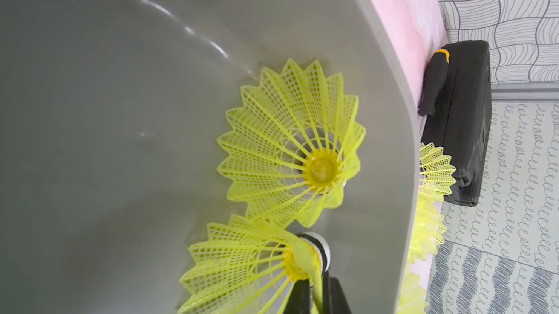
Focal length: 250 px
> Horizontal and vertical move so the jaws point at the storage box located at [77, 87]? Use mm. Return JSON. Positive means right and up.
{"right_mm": -68, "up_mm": 71}
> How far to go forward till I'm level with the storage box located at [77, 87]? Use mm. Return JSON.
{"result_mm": 10}
